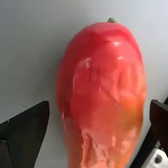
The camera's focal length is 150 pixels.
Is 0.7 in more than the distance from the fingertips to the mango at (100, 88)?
nope

